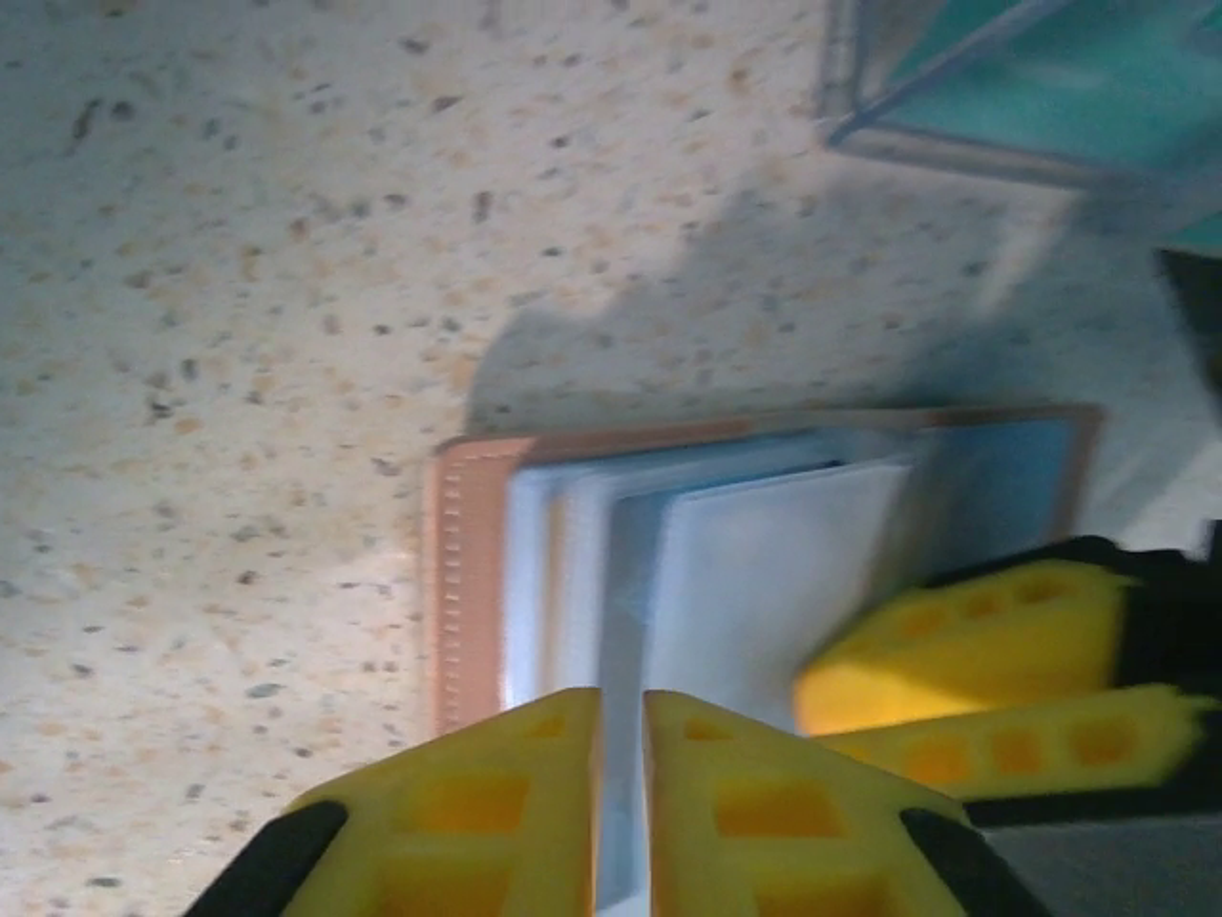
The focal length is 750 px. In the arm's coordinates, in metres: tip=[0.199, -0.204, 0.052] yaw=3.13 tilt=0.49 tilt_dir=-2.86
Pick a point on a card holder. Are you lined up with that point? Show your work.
Card holder: at (474, 575)
Where the gripper would land: (515, 590)
Error right in the picture ≈ -0.006 m
Error up in the picture ≈ 0.003 m
Picture right, in the arm's axes = (cos(yaw), sin(yaw)) = (cos(3.13), sin(3.13)) = (-1.000, 0.012)
Picture up, in the arm's axes = (-sin(yaw), cos(yaw)) = (-0.012, -1.000)
Move = error right × picture right + error up × picture up = -0.006 × (-1.000, 0.012) + 0.003 × (-0.012, -1.000) = (0.006, -0.003) m
Goal = tip + move = (0.199, -0.204) + (0.006, -0.003) = (0.205, -0.207) m
Distance to move = √(0.006² + (-0.003)²) = 0.007 m
Lined up (within 0.02 m)? 0.007 < 0.02, so yes
